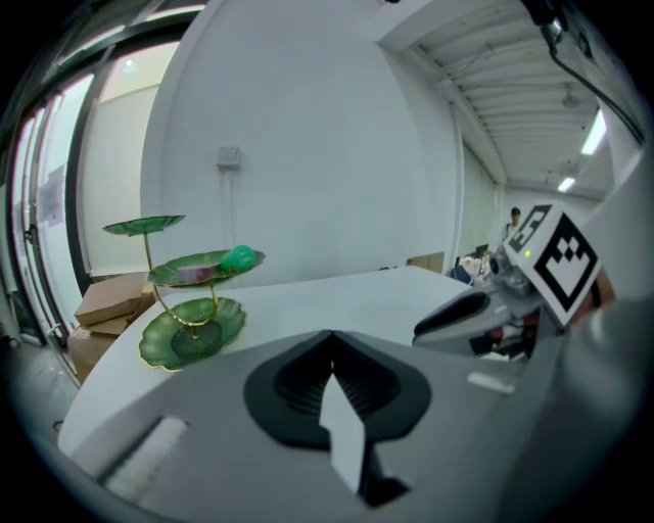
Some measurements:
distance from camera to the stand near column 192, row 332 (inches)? It's about 9.9 inches away.
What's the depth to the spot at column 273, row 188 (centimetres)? 57.5 centimetres, roughly.
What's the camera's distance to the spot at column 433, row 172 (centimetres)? The spot at column 433, row 172 sits about 100.5 centimetres away.
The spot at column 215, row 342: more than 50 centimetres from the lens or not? No
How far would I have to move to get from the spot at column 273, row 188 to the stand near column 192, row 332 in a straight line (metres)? Around 0.554 metres, point to point.
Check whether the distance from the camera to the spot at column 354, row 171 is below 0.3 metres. No
